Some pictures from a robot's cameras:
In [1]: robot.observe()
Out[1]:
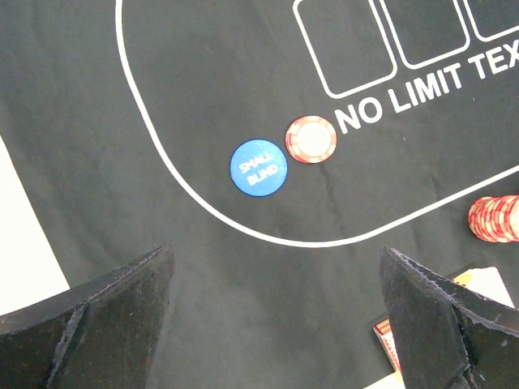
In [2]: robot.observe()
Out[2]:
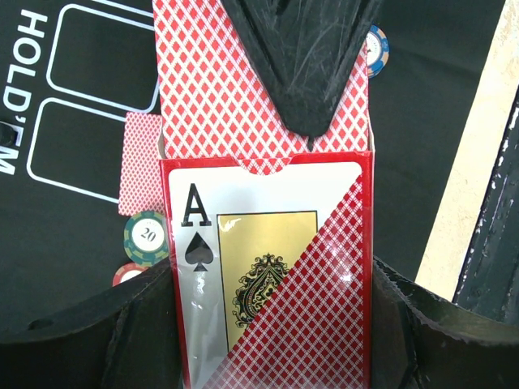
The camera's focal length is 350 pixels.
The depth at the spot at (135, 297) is 84 millimeters.
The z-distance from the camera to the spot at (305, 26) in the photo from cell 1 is 304 millimeters.
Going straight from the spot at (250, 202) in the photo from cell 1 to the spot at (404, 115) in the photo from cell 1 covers 160 millimeters.
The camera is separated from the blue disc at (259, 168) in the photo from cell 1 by 300 millimeters.
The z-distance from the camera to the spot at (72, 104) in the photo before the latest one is 298 millimeters.
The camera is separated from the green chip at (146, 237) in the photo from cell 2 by 289 millimeters.
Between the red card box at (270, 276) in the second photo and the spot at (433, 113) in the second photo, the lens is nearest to the red card box at (270, 276) in the second photo.
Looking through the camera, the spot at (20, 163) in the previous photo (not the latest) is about 297 millimeters away.
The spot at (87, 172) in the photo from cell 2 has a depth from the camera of 311 millimeters.
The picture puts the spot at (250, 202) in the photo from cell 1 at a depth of 304 millimeters.
